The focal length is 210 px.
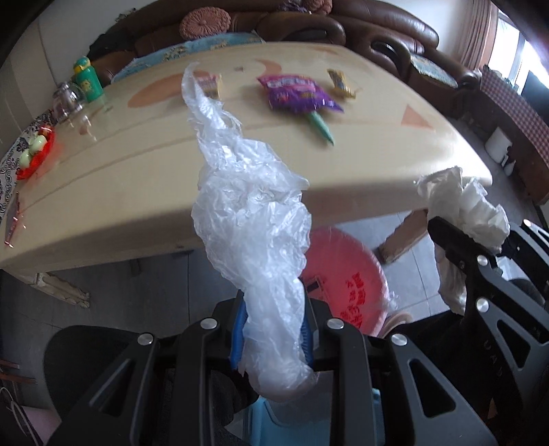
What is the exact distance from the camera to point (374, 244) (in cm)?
67.4

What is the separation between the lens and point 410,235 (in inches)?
19.00

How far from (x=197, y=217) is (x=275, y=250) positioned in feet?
0.136

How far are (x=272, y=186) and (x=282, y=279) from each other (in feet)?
0.144

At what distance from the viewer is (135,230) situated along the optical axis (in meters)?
0.197

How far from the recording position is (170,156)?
0.763 ft

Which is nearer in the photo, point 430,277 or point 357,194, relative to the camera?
point 357,194

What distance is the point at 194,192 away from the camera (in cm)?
20.3

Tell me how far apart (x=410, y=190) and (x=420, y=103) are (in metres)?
0.334

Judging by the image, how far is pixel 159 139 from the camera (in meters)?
0.253

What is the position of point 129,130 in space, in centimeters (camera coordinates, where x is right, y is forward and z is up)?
(-25.2, 27.8, 17.8)

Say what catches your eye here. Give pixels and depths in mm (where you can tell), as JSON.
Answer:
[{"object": "crumpled clear plastic bag", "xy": [247, 213]}, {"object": "pink bin", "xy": [347, 288], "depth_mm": 463}]

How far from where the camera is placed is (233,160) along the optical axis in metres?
0.107

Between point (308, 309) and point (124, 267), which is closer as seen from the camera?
point (308, 309)

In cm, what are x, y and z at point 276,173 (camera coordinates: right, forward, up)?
(0.2, 10.7, 3.0)

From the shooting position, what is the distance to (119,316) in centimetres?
54.9

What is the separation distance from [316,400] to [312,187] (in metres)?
0.585

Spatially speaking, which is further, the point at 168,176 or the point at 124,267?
the point at 124,267
